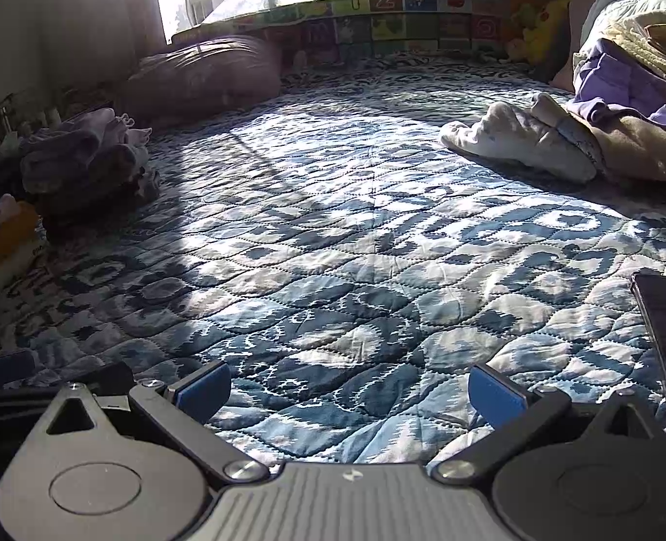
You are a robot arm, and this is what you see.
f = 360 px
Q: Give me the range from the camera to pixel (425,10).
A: 1378 millimetres or so.
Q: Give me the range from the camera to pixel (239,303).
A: 333 millimetres or so.
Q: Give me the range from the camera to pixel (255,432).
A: 229 millimetres or so.
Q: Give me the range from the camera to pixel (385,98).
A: 1010 millimetres or so.
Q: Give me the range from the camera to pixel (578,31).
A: 898 millimetres or so.
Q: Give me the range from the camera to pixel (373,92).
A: 1102 millimetres or so.
